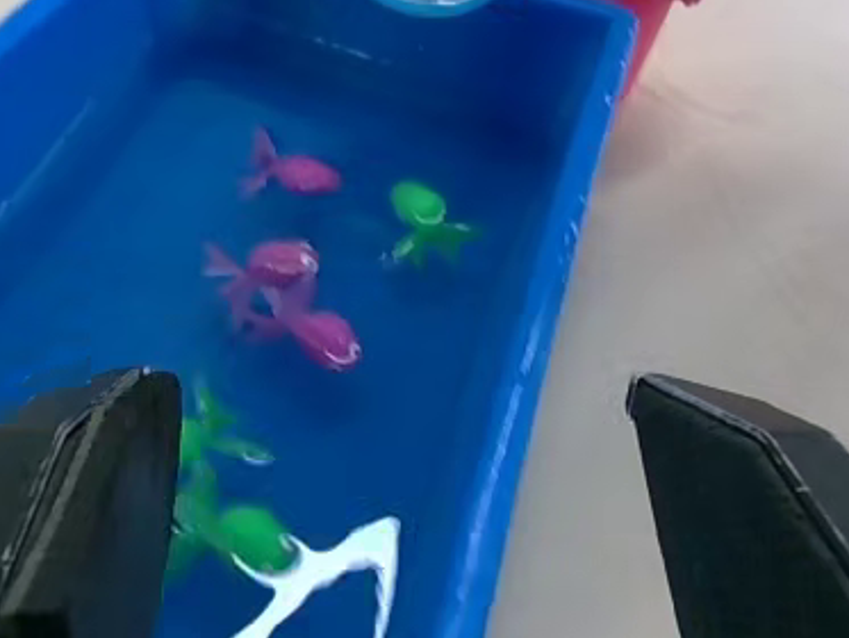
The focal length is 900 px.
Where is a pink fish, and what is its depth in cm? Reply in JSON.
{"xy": [278, 265], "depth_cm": 30.8}
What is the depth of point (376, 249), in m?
0.333
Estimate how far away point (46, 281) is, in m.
0.304
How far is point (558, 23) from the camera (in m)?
0.343
